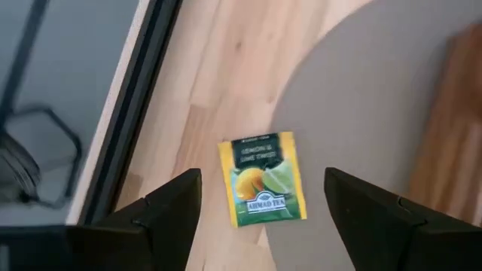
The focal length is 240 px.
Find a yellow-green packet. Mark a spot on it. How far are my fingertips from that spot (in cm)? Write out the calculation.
Where the fingertips would meet: at (265, 180), depth ≈ 11.0 cm
Yellow-green packet: at (258, 157), depth ≈ 20.9 cm
Forward = object depth − fingertip depth = 20.9 − 11.0 = 9.9 cm
Right of the fingertips ≈ 0.3 cm
Down from the fingertips ≈ -0.2 cm
Straight-line distance = √(forward² + right² + down²) = √(9.9² + 0.3² + (-0.2)²) = 9.9 cm
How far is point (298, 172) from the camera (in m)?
0.208
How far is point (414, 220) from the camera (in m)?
0.060
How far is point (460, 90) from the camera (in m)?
0.180
